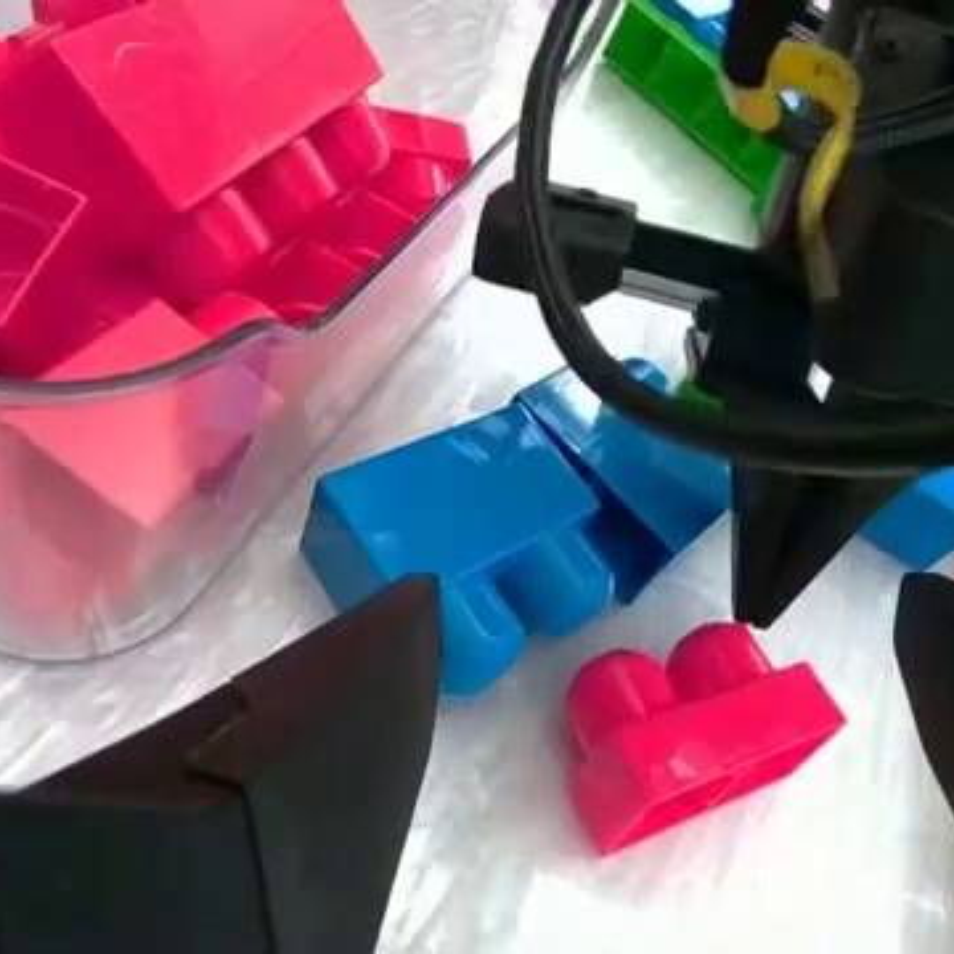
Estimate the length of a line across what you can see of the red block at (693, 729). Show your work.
True size ≈ 3.8 cm
Edges: (663, 661), (726, 801)
Size in the image = sqrt((726 - 663)^2 + (801 - 661)^2) = 154 px
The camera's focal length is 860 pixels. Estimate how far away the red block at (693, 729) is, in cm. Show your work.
Distance = focal length * true size / size in the image = 860 * 3.8 / 154 = 21.2 cm
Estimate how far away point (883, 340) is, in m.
0.141
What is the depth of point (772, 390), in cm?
20.2
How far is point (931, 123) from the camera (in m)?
0.158
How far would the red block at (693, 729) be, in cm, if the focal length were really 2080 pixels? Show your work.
Distance = focal length * true size / size in the image = 2080 * 3.8 / 154 = 51.3 cm
